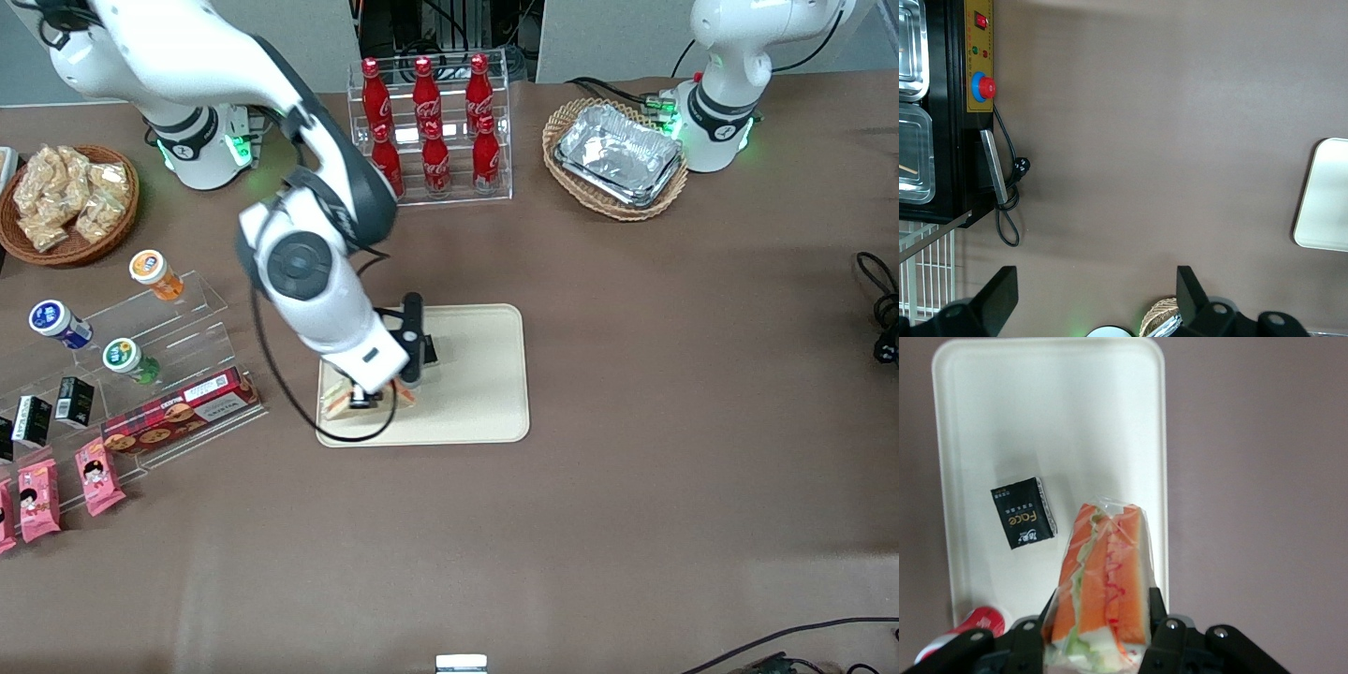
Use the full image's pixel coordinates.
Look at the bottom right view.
**Question:** How wide is the small black packet @ [1024, 513], so I know how far to open the claw?
[1] 8.7 cm [2] 5.5 cm [3] 3.5 cm
**Answer:** 2

**Question:** ok so the sandwich @ [1105, 576] and the red-capped bottle @ [980, 622], which one is further away from the camera in this shot
[1] the red-capped bottle [2] the sandwich
**Answer:** 1

**Question:** Tell me the distance between the camera and the tray @ [1054, 421].
[1] 32.3 cm [2] 20.4 cm
**Answer:** 1

**Question:** If you stretched a string from the small black packet @ [1024, 513] straight to the red-capped bottle @ [980, 622], how long would it be?
[1] 13.9 cm [2] 23.6 cm [3] 8.2 cm [4] 39.8 cm
**Answer:** 1

**Question:** How far apart are the sandwich @ [1105, 576] and the tray @ [1054, 421] in real space, point to point?
[1] 25.0 cm [2] 36.5 cm
**Answer:** 1

